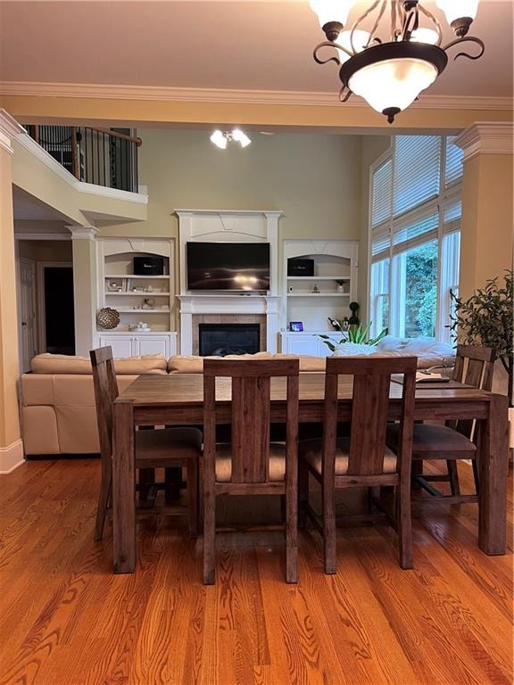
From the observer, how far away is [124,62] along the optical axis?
3.03 m

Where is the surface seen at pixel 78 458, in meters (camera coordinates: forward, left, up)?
(3.72, 1.51, -0.98)

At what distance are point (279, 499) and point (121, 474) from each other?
1.21m

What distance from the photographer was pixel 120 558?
2070 mm

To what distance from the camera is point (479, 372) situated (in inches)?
106

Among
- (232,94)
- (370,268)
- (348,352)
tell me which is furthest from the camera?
(370,268)

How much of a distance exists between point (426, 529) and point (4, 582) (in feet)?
7.17

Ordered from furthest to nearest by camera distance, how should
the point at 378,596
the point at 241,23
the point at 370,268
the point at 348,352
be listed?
1. the point at 370,268
2. the point at 348,352
3. the point at 241,23
4. the point at 378,596

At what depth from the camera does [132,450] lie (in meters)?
2.06

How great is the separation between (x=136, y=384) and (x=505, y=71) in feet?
11.0

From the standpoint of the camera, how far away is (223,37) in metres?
2.75

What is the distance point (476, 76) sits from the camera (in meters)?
3.21

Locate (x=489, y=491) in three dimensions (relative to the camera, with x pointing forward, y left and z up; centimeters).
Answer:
(223, -118, -76)

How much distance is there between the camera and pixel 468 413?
2.24 meters

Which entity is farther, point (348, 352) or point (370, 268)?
point (370, 268)

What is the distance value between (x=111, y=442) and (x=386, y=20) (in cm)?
294

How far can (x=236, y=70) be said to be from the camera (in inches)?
123

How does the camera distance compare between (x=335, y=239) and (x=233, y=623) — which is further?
(x=335, y=239)

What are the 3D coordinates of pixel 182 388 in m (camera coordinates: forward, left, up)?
(2.47, 0.42, -0.26)

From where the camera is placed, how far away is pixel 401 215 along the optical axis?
6.31 metres

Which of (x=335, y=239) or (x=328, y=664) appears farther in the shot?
(x=335, y=239)

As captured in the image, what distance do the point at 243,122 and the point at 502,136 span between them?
2.09 m

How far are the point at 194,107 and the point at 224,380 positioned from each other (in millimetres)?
2217
